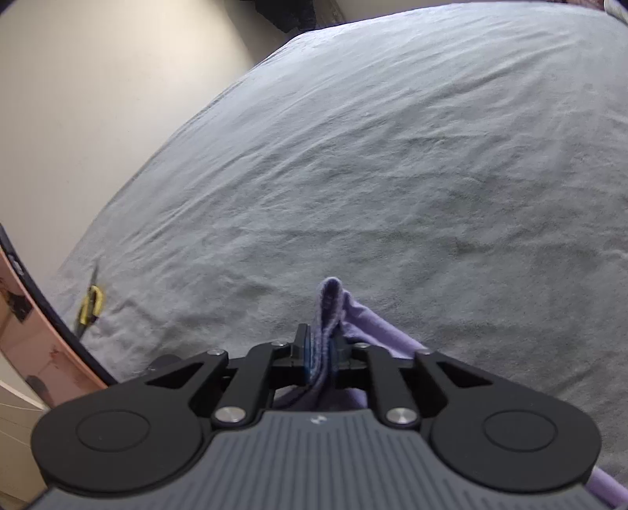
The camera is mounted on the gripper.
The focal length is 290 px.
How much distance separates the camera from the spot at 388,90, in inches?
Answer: 13.4 in
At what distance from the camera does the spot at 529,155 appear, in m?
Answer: 0.173 m
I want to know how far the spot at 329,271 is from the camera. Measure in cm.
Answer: 19.7 cm
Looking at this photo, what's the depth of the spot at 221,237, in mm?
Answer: 289 mm
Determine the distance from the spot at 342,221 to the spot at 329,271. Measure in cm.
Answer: 4.6 cm
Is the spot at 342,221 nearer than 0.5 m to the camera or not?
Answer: yes
